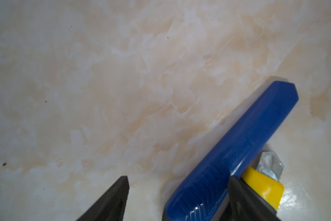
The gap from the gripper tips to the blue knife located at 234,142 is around 52 mm.
